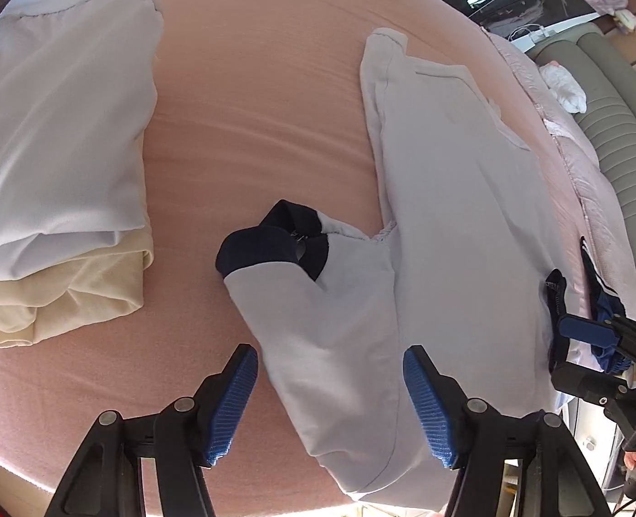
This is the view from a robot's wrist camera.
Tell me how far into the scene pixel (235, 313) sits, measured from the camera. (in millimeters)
136 mm

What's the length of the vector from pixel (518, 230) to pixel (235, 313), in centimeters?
27.5 cm

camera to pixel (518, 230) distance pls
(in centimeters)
23.7 cm

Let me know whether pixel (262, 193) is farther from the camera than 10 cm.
yep

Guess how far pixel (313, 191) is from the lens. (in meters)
0.174 m

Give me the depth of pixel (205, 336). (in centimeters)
12.7 cm

